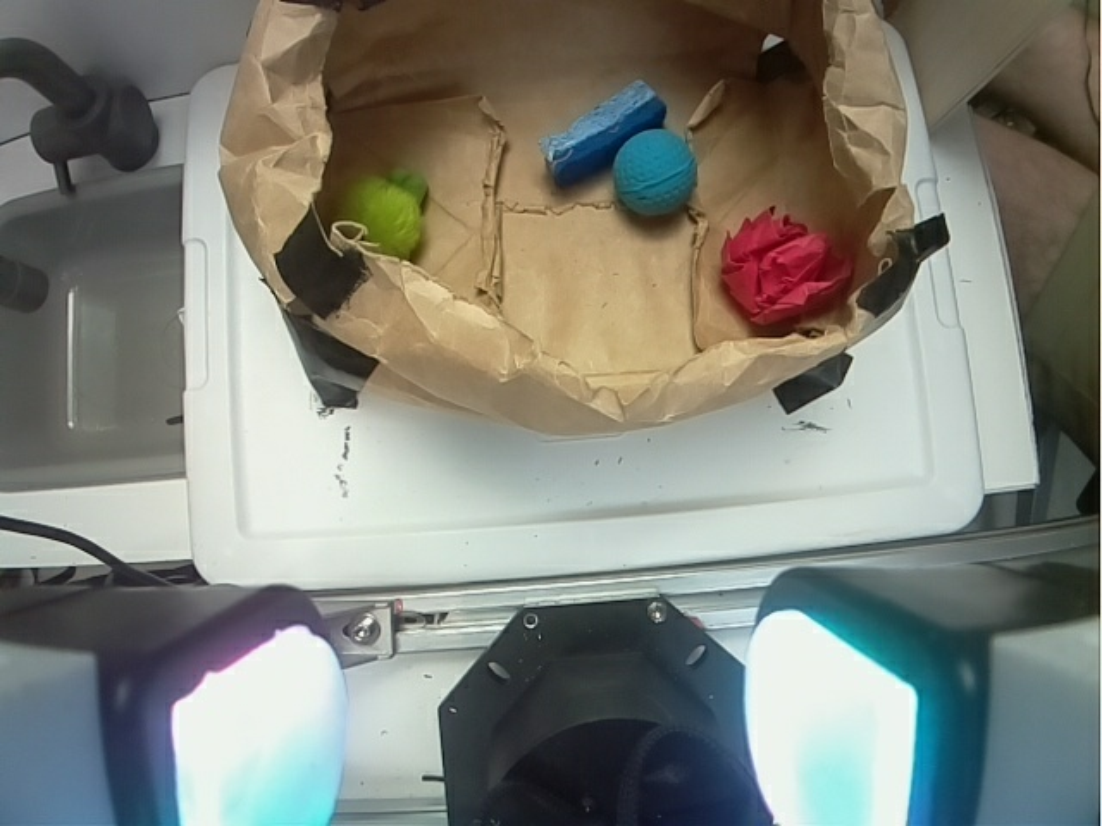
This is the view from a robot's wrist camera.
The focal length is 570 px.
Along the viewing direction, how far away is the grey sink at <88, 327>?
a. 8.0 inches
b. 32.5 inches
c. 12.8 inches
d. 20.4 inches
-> c
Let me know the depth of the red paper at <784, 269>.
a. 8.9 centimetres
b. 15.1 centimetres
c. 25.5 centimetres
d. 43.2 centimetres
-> c
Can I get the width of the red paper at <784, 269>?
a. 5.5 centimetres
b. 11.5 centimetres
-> a
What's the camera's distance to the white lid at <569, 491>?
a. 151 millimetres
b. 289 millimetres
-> b
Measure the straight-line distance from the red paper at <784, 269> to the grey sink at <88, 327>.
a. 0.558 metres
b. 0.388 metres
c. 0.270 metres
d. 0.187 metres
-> b
